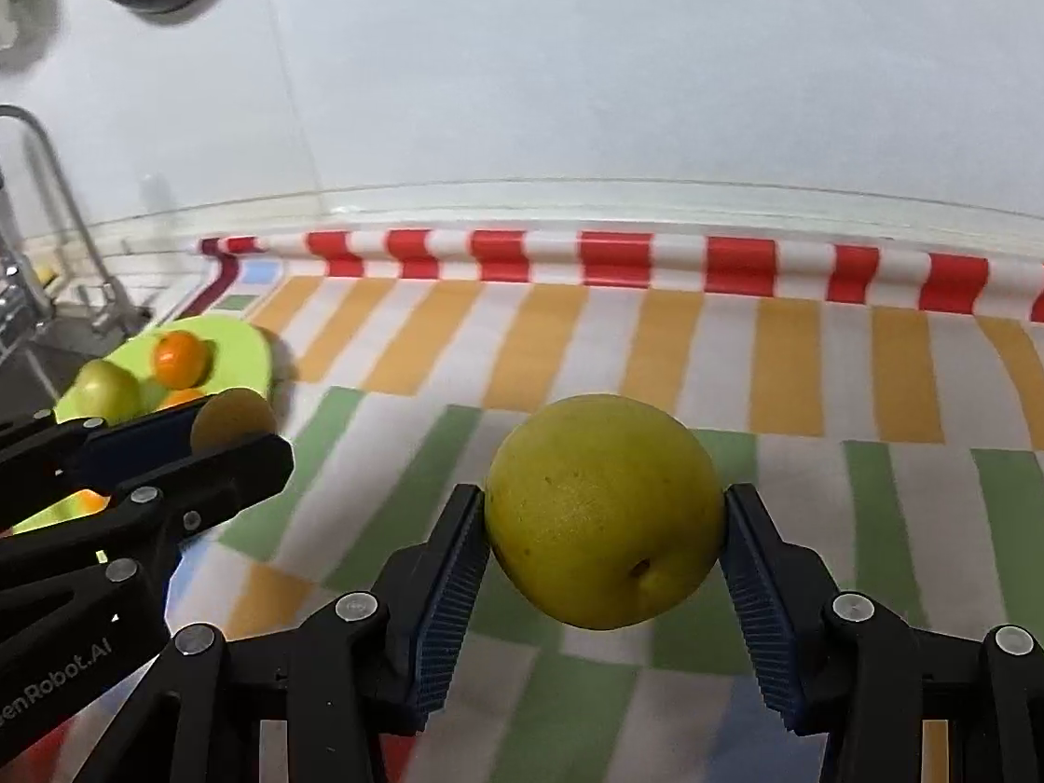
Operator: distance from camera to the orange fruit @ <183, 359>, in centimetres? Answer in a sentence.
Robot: From the lens, the orange fruit @ <183, 359> is about 29.4 cm away.
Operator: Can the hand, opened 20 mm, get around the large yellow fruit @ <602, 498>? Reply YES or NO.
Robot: NO.
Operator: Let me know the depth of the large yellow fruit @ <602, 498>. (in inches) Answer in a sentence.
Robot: The large yellow fruit @ <602, 498> appears at a camera distance of 3.9 in.
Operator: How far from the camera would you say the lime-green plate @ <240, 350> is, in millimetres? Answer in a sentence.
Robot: The camera sees the lime-green plate @ <240, 350> at a depth of 314 mm.
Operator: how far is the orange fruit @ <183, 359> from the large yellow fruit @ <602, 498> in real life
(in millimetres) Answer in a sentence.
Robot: The orange fruit @ <183, 359> lies at a distance from the large yellow fruit @ <602, 498> of about 331 mm.
